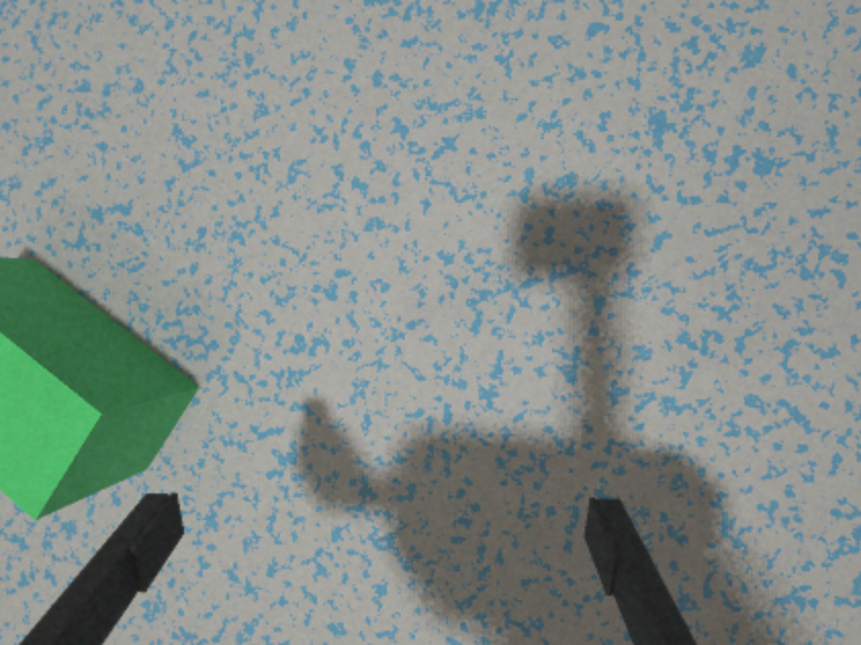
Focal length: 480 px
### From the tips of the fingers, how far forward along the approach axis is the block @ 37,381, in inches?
Roughly 1.9 in.

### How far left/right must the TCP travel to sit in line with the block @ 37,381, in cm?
About 11.4 cm to the left, I think.

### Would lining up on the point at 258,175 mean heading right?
No

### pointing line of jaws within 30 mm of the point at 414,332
Yes

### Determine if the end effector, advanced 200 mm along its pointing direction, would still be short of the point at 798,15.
No

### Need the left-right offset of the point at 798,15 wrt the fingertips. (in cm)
13.5 cm to the right, approximately.

